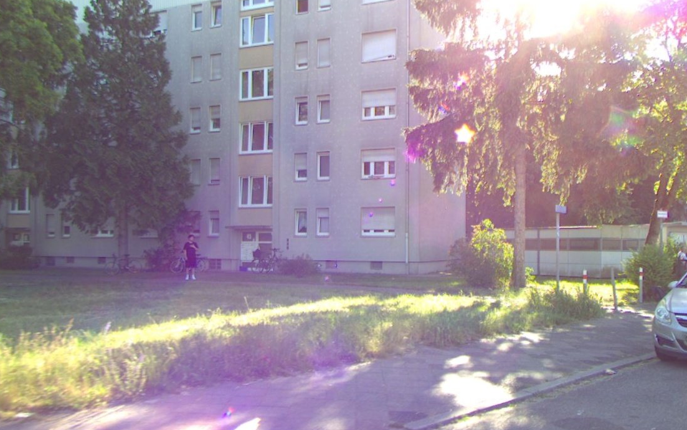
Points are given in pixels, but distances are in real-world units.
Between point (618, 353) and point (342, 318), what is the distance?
4.28 meters

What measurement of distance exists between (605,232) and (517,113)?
12.0 meters

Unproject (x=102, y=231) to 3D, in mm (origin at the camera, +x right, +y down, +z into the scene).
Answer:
(-13887, 912, 35581)

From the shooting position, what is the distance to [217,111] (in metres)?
32.6

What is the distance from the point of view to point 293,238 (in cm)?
3038

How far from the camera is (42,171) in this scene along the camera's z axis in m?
22.5

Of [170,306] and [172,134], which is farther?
[172,134]

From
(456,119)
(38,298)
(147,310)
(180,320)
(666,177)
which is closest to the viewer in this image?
(180,320)

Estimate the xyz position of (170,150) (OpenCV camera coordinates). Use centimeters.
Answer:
(-797, -286, 2867)

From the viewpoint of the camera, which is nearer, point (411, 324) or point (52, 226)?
point (411, 324)

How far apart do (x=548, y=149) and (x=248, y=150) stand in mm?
15683

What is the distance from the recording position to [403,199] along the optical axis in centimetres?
2831

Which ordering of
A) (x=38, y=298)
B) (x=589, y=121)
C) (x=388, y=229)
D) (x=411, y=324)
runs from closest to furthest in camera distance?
(x=411, y=324) → (x=38, y=298) → (x=589, y=121) → (x=388, y=229)

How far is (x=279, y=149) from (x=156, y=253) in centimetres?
809

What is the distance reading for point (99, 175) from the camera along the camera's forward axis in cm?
2854

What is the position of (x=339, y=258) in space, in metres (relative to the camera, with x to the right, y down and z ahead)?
(-0.22, 2.01, 29.48)

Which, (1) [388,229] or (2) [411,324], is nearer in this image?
(2) [411,324]

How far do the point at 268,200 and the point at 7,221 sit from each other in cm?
1684

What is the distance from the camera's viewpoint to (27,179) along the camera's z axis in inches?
878

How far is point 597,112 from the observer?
17.8 m

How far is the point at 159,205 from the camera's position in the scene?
91.1ft

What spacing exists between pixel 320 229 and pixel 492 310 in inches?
737

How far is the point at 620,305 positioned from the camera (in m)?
15.0
